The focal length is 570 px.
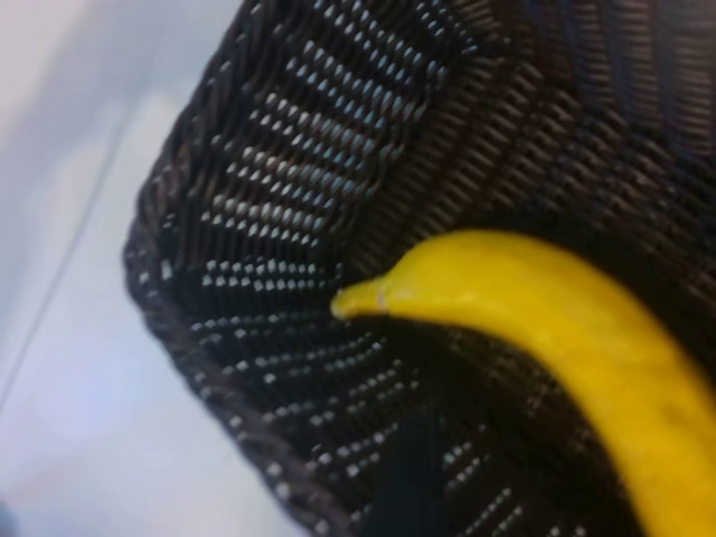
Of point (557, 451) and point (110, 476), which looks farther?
point (110, 476)

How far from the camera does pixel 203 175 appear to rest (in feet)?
0.713

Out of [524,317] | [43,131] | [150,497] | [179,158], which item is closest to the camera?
[524,317]

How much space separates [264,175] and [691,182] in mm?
152

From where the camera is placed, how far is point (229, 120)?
0.214 meters

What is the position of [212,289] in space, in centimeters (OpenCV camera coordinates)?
(-5.8, 1.3, 22.3)

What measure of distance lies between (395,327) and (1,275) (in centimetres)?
32.2

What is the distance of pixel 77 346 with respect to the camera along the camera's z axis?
34.9 cm

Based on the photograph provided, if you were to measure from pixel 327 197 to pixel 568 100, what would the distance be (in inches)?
4.02

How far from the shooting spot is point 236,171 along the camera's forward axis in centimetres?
22.2

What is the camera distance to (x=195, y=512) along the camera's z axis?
0.279 m

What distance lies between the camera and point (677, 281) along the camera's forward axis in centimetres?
19.0

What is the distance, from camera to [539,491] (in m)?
0.187

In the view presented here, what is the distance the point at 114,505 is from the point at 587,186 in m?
0.281

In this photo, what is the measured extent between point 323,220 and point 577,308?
4.61 inches

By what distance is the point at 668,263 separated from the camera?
19.2cm

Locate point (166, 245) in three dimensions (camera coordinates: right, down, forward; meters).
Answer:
(-0.074, -0.004, 0.217)

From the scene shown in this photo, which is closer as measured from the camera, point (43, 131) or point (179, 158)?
point (179, 158)

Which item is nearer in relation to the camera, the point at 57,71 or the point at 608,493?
the point at 608,493

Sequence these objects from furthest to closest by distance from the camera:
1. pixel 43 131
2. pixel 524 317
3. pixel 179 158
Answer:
pixel 43 131 > pixel 179 158 > pixel 524 317

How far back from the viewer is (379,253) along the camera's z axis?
24.7cm

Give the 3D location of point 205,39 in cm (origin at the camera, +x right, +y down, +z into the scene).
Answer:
(-9.3, -12.8, 34.4)

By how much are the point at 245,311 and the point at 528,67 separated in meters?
0.147
